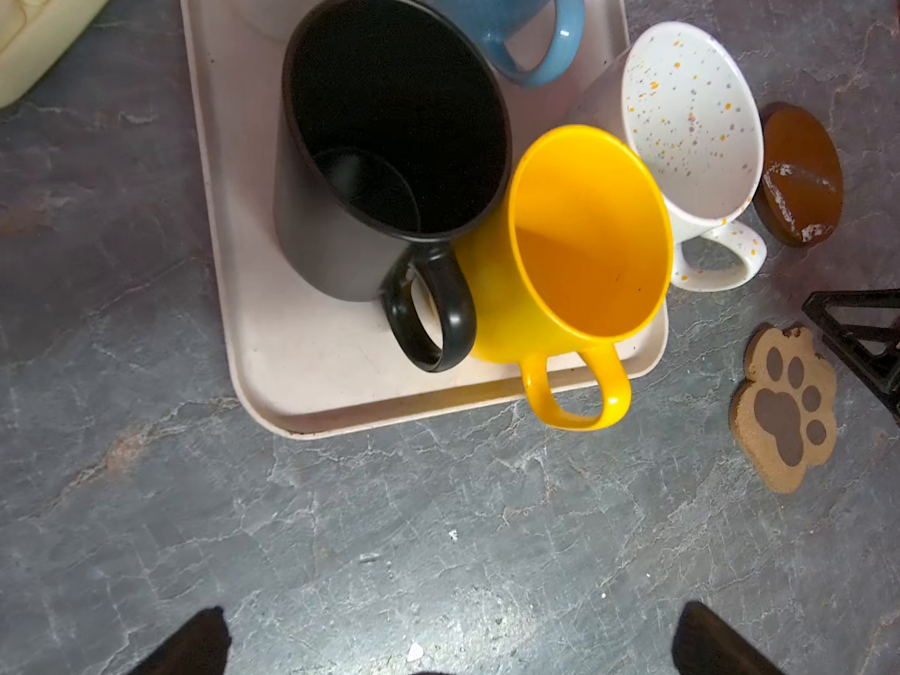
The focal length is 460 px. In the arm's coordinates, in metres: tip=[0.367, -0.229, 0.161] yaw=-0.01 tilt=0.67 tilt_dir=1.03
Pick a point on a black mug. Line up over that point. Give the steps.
Black mug: pixel (390, 146)
Going straight down, the gripper lands at: (335, 508)
Gap right in the picture ~ 0.020 m
Gap up in the picture ~ 0.171 m
Picture right, in the arm's axes = (cos(yaw), sin(yaw)) = (cos(-0.01), sin(-0.01)) = (1.000, -0.010)
Picture up, in the arm's axes = (-sin(yaw), cos(yaw)) = (0.010, 1.000)
Move = gap right * picture right + gap up * picture up = 0.020 * (1.000, -0.010) + 0.171 * (0.010, 1.000) = (0.022, 0.171) m
Goal = tip + move = (0.367, -0.229) + (0.022, 0.171) = (0.389, -0.058) m
Distance to move = sqrt(0.022**2 + 0.171**2) = 0.172 m
Already lined up (within 0.02 m)? 0.172 >= 0.02, so no
